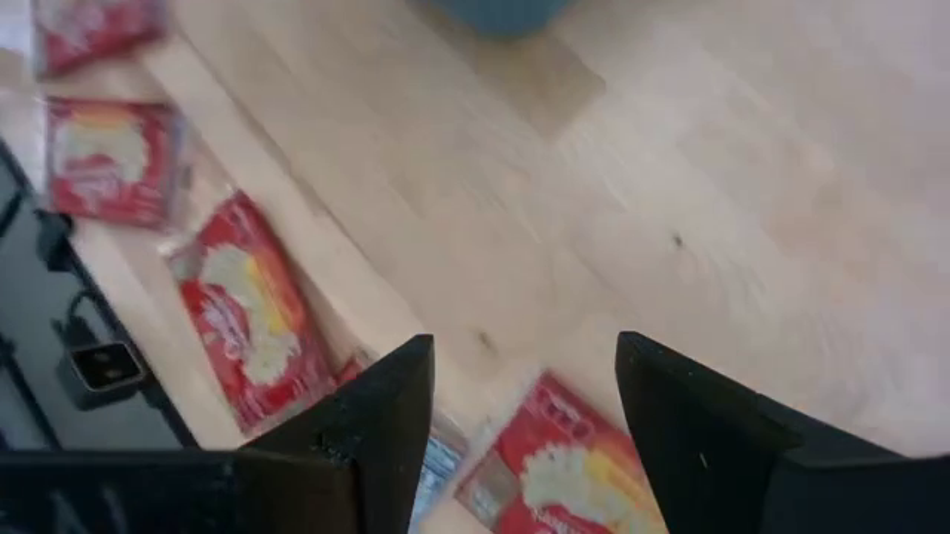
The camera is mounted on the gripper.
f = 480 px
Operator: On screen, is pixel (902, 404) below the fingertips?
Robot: yes
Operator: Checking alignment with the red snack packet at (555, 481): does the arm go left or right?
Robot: right
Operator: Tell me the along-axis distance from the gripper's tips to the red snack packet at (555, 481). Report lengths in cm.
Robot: 12.3
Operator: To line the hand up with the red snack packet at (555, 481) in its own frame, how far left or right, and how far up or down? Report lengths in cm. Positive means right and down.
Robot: (3.6, 15.8)
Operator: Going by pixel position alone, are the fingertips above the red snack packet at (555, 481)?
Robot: yes
